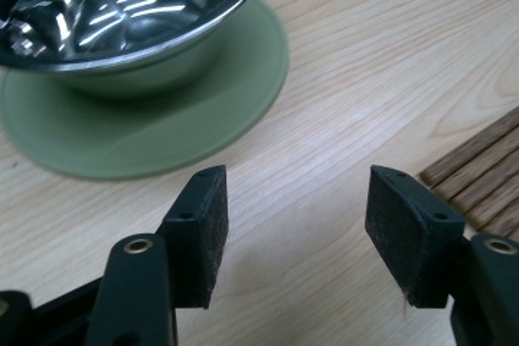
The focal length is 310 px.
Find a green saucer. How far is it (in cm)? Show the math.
Pixel: (95, 139)
Endpoints: (14, 143), (288, 61)
Apparent span = √((288 − 14)² + (143 − 61)²) = 286 px
True span ≈ 14.2 cm
Distance from the camera = focal length × true span / apparent span = 310 × 14.2 / 286 = 15.4 cm
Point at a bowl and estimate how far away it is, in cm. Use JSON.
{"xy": [91, 32], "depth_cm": 16.7}
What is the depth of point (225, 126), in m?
0.149
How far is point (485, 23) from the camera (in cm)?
18.5
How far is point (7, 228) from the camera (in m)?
0.131
